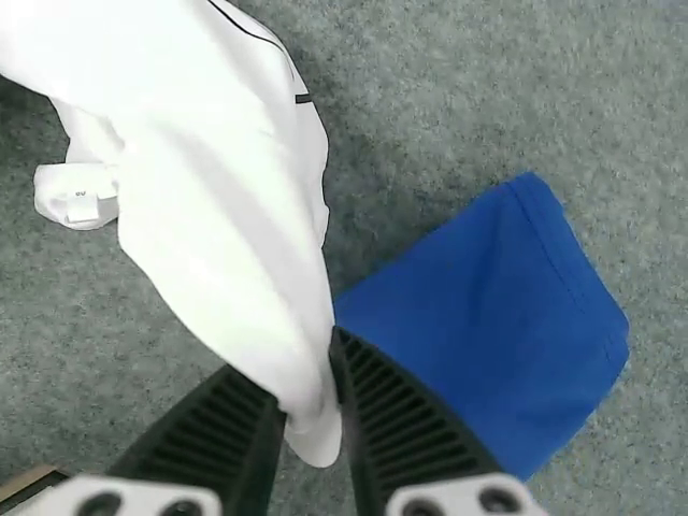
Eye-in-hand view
Tell me the distance between the camera and point (540, 302). (in centimetres) Digits only. Answer: 28.6
What's the 3D distance point (46, 413) to point (639, 122), in centimetres? Digits only. Answer: 42.6
Point (639, 122) — depth, in centimetres? Digits only. Answer: 35.6
What's the z-distance of point (46, 413) from the camera, in centimetres? Digits only. Answer: 25.9
